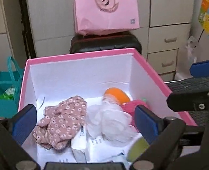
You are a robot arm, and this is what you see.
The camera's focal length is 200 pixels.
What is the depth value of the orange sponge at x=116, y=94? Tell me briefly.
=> Somewhere near 368mm.
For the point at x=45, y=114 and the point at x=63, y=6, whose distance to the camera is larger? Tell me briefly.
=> Farther: the point at x=63, y=6
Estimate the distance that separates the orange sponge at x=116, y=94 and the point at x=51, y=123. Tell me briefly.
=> Around 136mm.
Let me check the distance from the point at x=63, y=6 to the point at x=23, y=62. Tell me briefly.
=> Estimated: 544mm.
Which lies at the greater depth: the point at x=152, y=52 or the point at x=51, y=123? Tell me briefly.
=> It's the point at x=152, y=52.
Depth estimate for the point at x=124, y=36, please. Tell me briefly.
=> 1003mm.
